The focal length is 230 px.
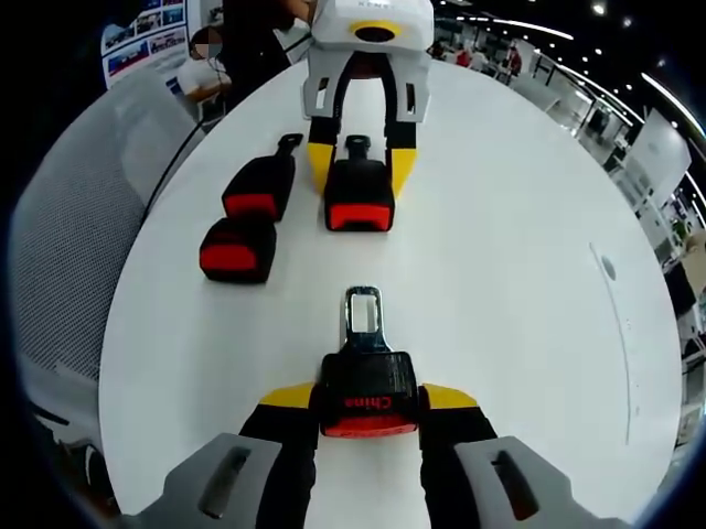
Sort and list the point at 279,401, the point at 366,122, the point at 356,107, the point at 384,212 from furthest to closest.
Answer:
the point at 356,107
the point at 366,122
the point at 384,212
the point at 279,401

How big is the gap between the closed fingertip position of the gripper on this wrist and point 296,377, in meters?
0.043

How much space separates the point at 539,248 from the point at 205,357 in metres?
0.316

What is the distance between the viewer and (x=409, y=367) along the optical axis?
11.1 centimetres

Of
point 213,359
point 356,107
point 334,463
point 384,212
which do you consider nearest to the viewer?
point 334,463

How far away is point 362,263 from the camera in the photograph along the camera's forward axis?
17.0 centimetres

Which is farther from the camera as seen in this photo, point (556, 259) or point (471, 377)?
point (556, 259)

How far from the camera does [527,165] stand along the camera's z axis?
0.944ft

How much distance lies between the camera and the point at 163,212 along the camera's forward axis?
0.189 metres

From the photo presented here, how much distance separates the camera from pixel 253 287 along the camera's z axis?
0.509 feet

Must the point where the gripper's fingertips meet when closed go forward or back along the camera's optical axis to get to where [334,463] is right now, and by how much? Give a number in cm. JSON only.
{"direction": "back", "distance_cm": 2.2}

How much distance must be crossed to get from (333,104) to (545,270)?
246mm

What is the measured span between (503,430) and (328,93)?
27.9 cm

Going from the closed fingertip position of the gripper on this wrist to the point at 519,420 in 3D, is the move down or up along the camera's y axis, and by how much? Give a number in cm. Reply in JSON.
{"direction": "down", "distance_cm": 4.5}

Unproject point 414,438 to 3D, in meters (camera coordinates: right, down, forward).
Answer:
(0.032, 0.100, 0.114)

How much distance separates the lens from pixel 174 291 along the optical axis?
14.7cm

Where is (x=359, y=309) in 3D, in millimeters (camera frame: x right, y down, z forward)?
(-1, 23, 149)

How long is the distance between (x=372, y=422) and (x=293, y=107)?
0.438 meters

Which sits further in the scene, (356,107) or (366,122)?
(356,107)

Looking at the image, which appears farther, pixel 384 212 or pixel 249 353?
pixel 384 212

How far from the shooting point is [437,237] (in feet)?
0.616

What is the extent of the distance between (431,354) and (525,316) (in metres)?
0.093

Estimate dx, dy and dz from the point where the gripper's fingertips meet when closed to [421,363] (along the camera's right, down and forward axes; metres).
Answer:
(0.035, -0.005, 0.012)

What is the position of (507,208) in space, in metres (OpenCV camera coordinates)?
(0.166, -0.073, 0.220)

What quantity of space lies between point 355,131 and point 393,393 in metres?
0.301

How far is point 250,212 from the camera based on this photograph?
163 mm

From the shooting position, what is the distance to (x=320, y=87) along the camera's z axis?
13.8 cm
